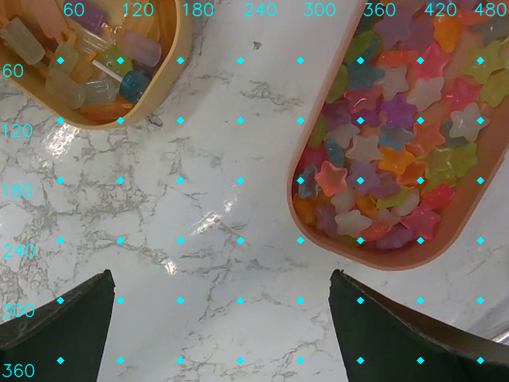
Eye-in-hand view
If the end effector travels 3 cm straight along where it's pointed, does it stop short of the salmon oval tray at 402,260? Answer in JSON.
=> {"result": true}
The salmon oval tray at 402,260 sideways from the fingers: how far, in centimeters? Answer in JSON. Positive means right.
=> {"right_cm": 10.7}
